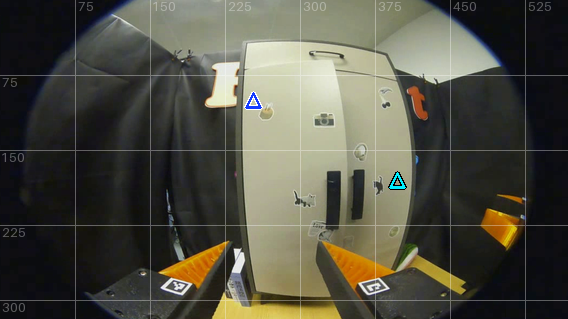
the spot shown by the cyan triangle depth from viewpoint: 0.401 m.
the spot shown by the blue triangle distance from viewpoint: 0.408 m.
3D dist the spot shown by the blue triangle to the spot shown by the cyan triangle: 0.453 m.
